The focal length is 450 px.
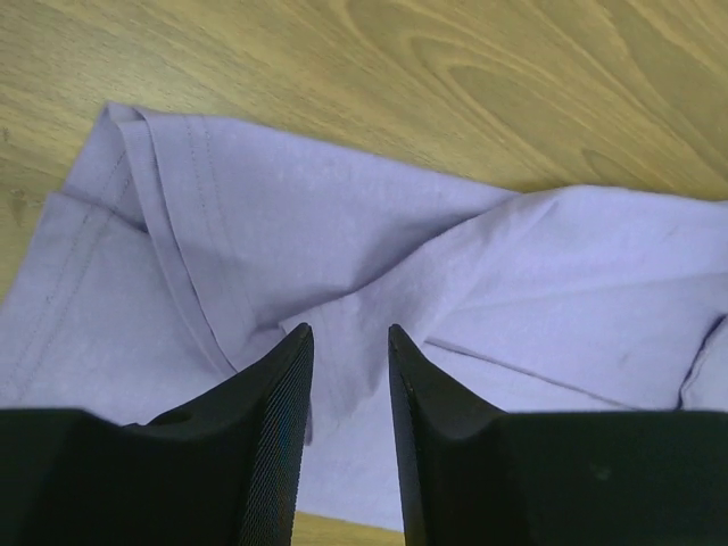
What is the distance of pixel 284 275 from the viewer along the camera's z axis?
0.209m

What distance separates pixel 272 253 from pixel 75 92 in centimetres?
9.6

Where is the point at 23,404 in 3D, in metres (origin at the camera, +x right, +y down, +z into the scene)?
(-0.143, 0.052, 0.183)

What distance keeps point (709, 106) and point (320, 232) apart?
0.857 feet

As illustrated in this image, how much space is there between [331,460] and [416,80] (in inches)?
7.84

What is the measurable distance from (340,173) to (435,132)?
5.2cm

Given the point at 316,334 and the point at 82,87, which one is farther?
the point at 316,334

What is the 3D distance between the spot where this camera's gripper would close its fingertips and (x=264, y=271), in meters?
0.073

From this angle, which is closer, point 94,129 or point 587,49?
point 94,129

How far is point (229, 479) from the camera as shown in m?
0.060

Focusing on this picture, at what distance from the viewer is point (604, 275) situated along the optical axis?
0.276 metres

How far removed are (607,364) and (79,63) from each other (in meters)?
0.330

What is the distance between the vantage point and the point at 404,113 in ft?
0.691

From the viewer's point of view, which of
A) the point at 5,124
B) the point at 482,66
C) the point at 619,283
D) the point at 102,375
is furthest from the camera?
the point at 619,283

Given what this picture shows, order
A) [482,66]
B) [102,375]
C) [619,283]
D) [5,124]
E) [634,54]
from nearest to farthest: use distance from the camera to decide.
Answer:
[5,124] < [102,375] < [482,66] < [634,54] < [619,283]

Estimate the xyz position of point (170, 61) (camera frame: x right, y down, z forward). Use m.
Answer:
(-0.078, -0.085, 0.174)

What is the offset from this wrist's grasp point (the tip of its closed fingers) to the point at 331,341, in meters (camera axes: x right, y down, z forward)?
(-0.011, 0.012, 0.065)

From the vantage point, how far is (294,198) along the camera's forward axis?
0.202 meters

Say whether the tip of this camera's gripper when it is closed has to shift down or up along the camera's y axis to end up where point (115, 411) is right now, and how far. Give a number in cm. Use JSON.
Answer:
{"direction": "down", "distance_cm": 4.0}

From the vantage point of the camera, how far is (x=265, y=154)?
0.193 meters

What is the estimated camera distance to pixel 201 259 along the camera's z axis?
7.65 inches

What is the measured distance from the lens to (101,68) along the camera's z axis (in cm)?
16.7

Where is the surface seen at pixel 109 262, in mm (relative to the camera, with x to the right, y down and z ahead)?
(-106, -7, 181)

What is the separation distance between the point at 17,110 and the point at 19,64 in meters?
0.016

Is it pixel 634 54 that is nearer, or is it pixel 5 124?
pixel 5 124

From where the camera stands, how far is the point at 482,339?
10.12 inches

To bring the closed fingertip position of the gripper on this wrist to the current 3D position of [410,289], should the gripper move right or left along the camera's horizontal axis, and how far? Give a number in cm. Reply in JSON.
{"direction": "right", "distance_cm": 2.7}
